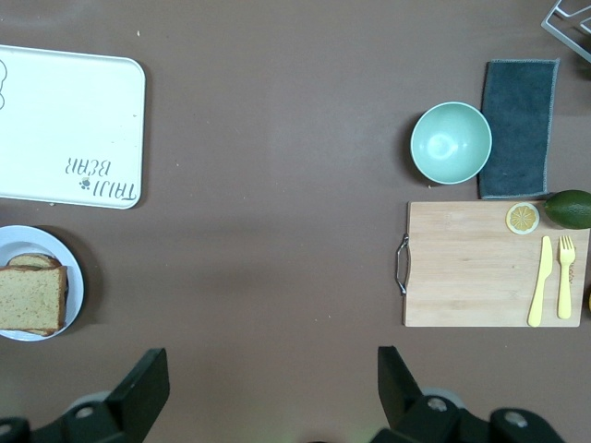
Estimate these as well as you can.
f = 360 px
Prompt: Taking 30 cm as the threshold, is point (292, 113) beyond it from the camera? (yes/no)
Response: yes

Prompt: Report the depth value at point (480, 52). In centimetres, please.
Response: 61.4 cm

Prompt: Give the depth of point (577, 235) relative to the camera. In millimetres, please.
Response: 645 mm

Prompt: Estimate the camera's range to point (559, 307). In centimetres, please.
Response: 66.2 cm

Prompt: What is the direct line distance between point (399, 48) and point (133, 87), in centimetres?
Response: 47.0 cm

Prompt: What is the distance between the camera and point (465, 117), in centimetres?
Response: 59.8 cm

